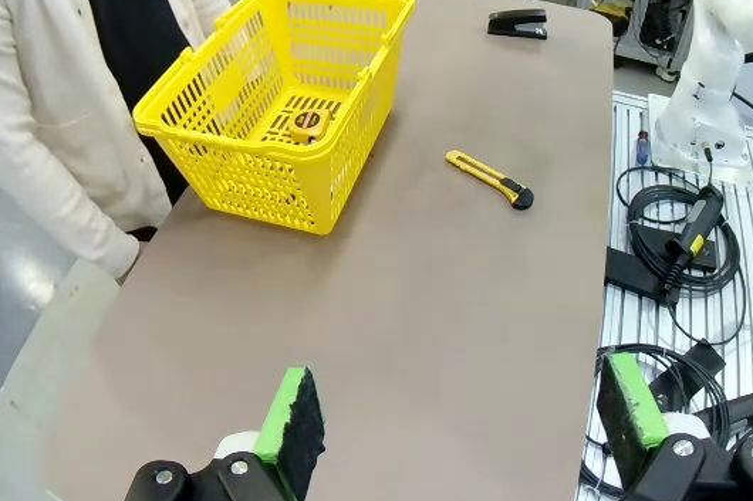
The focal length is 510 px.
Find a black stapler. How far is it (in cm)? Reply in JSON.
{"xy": [520, 21], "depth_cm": 95.2}
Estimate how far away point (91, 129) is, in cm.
57.8
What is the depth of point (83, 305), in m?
1.51
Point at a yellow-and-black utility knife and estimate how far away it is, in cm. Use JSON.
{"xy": [520, 196], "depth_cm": 68.9}
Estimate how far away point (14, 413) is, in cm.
121.5
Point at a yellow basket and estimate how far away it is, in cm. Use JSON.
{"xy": [299, 47], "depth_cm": 77.6}
